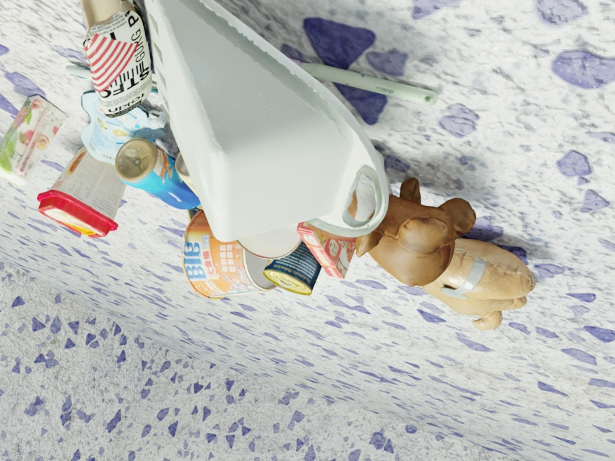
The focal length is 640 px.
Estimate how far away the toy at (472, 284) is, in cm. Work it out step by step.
Edges: (454, 251), (526, 302)
Physical size ≈ 11.7 cm
Size in pixels = √((526 - 454)² + (302 - 251)²) = 88 px
Distance from the camera = focal length × physical size / size in pixels = 640 × 11.7 / 88 = 85.1 cm
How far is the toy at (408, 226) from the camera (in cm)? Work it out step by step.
Edges: (460, 198), (408, 285)
Physical size ≈ 11.0 cm
Size in pixels = √((460 - 408)² + (285 - 198)²) = 101 px
Distance from the camera = focal length × physical size / size in pixels = 640 × 11.0 / 101 = 69.7 cm
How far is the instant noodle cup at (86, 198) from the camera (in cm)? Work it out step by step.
Edges: (52, 186), (117, 226)
Physical size ≈ 12.1 cm
Size in pixels = √((117 - 52)² + (226 - 186)²) = 76 px
Distance from the camera = focal length × physical size / size in pixels = 640 × 12.1 / 76 = 101.9 cm
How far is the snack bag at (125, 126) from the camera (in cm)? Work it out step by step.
Edges: (81, 132), (165, 132)
Physical size ≈ 11.2 cm
Size in pixels = 165 - 81 = 84 px
Distance from the camera = focal length × physical size / size in pixels = 640 × 11.2 / 84 = 85.3 cm
